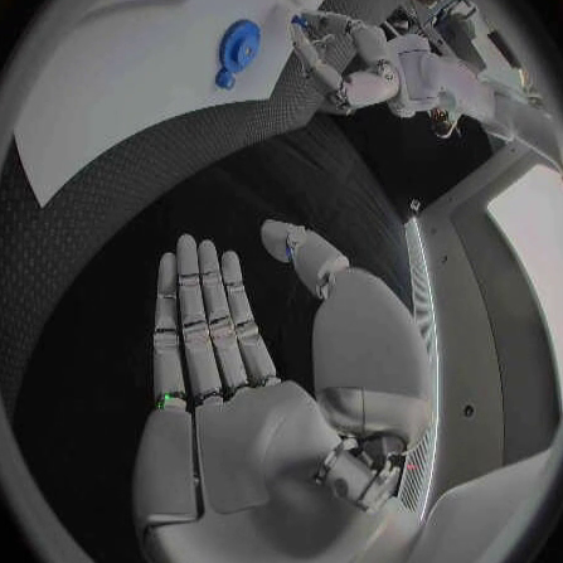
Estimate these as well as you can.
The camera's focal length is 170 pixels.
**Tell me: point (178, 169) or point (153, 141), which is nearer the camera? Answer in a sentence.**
That would be point (153, 141).

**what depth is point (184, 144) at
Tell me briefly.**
196 mm, roughly.

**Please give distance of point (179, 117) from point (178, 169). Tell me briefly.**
Around 84 mm, point to point.

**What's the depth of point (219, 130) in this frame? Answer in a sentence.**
Point (219, 130) sits about 243 mm away.

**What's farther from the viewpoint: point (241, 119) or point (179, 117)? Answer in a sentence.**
Point (241, 119) is deeper.

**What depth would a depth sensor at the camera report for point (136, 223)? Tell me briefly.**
Depth: 195 mm.

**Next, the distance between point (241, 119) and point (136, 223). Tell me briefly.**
Looks like 243 mm.

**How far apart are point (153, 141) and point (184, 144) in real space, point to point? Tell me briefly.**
Around 62 mm.

